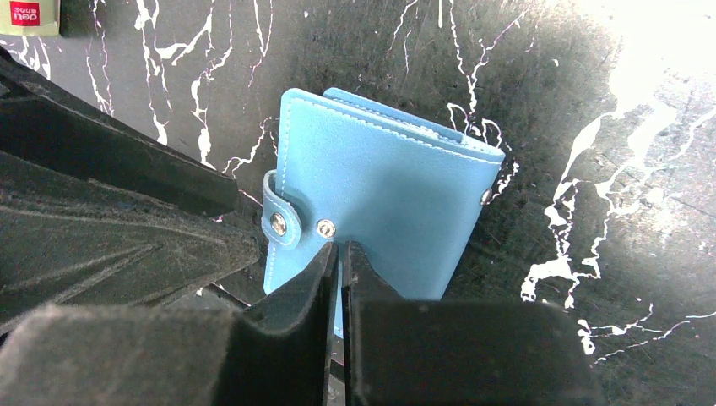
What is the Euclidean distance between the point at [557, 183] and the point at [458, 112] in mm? 41 mm
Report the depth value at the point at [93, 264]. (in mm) 100 mm
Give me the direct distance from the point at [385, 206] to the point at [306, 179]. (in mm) 33 mm
